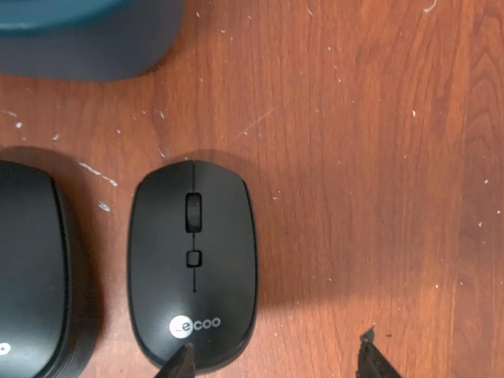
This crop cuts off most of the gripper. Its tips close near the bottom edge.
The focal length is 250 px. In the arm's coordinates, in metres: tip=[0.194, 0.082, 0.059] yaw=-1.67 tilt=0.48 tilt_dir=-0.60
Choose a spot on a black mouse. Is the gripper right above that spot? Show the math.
Black mouse: at (13, 311)
Where the gripper would land: (263, 308)
Offset right in the picture ≈ -0.098 m
Offset up in the picture ≈ 0.016 m
Picture right, in the arm's axes = (cos(yaw), sin(yaw)) = (cos(-1.67), sin(-1.67)) = (-0.099, -0.995)
Picture up, in the arm's axes = (-sin(yaw), cos(yaw)) = (0.995, -0.099)
Move = offset right × picture right + offset up × picture up = -0.098 × (-0.099, -0.995) + 0.016 × (0.995, -0.099) = (0.026, 0.096) m
Goal = tip + move = (0.194, 0.082) + (0.026, 0.096) = (0.220, 0.178) m
Distance to move = √(0.026² + 0.096²) = 0.099 m
Lined up (within 0.02 m)? 0.099 ≥ 0.02, so no
